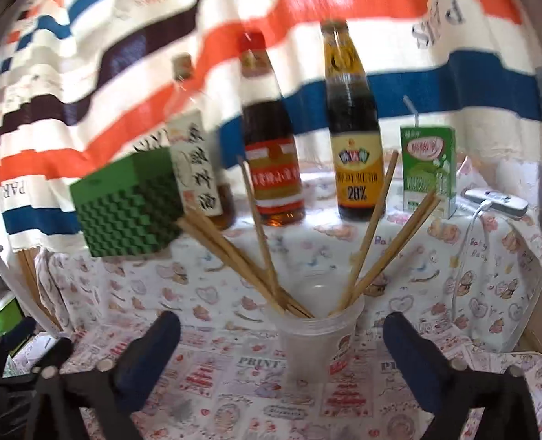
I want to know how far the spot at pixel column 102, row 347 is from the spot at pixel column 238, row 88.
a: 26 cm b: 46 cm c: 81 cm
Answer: b
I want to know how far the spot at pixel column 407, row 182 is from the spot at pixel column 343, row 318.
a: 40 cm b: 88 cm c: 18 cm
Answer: c
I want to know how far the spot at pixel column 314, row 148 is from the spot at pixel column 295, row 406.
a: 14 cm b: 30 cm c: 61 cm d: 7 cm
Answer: b
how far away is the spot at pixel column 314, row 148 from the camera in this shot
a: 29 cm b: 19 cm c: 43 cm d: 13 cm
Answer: a
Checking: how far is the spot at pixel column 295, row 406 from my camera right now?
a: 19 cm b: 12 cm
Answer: a
